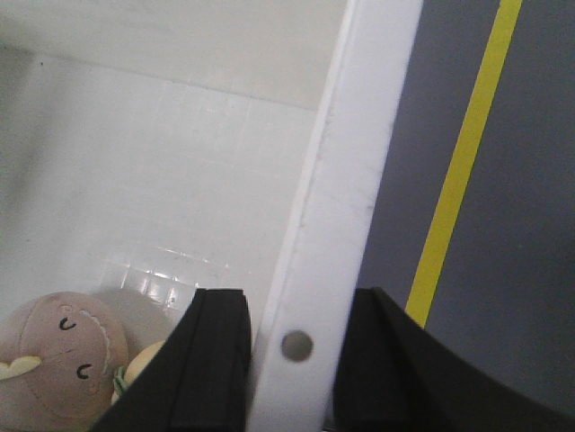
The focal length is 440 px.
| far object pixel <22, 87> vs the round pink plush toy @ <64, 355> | pixel <22, 87> |
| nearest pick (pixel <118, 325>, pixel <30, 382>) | pixel <30, 382> |
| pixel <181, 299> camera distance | 0.318m |
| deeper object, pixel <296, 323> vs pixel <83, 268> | pixel <83, 268> |
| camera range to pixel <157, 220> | 0.331m |
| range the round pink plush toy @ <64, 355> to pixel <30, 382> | 0.020m |
